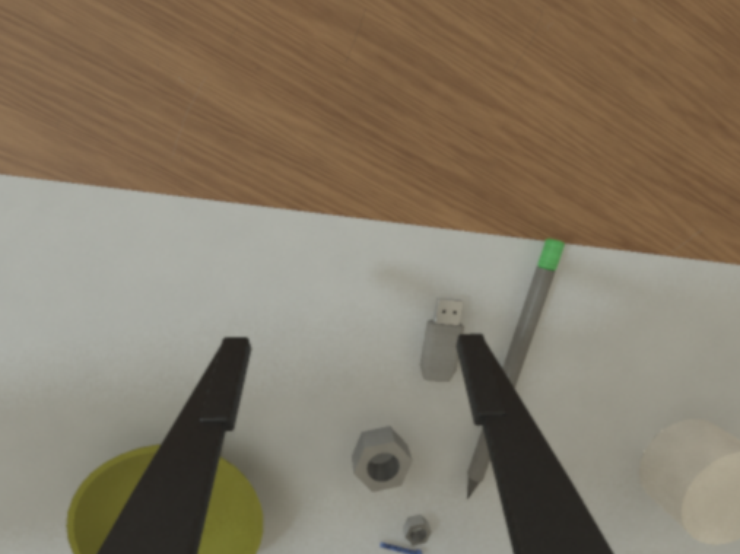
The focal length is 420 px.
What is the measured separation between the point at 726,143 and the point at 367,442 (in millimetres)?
227

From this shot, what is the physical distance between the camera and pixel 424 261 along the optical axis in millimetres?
199

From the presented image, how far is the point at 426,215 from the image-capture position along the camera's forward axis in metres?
0.194

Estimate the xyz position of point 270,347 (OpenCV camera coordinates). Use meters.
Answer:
(-0.047, 0.034, 0.200)

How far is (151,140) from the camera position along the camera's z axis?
0.570 ft

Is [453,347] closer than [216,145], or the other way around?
[216,145]

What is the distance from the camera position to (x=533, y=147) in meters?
0.193

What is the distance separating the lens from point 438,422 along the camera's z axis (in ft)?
0.721

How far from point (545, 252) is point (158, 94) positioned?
18.1 centimetres

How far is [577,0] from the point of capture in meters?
0.181

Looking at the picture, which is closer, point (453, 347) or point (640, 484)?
point (453, 347)

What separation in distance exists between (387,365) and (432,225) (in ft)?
0.236

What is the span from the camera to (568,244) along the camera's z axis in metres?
0.206

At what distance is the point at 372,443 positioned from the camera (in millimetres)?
204

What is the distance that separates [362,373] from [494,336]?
68mm

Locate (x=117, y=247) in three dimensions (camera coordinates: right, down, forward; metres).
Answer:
(-0.108, -0.013, 0.181)

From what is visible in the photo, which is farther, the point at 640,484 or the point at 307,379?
the point at 640,484
